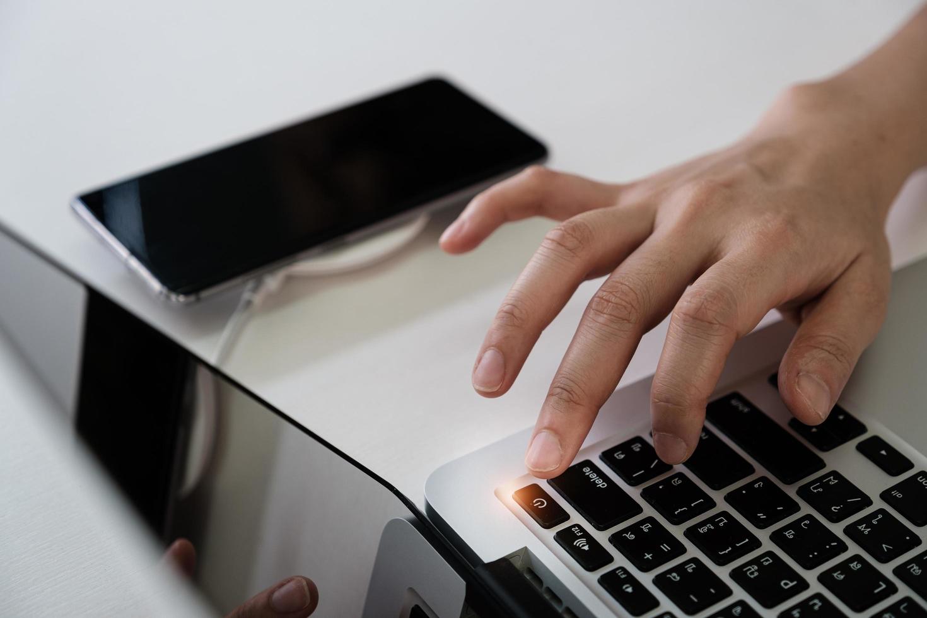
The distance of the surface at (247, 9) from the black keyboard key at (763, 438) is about 32.2 centimeters.
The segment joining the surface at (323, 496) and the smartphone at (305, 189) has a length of 13.9 centimeters.
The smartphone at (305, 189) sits 44.1 centimeters from the camera.
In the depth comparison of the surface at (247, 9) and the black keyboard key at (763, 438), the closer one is the black keyboard key at (763, 438).
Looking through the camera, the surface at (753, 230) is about 40.4 centimeters away.
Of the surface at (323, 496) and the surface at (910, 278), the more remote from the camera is the surface at (910, 278).
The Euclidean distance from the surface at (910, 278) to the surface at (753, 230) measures 5.5 centimeters.
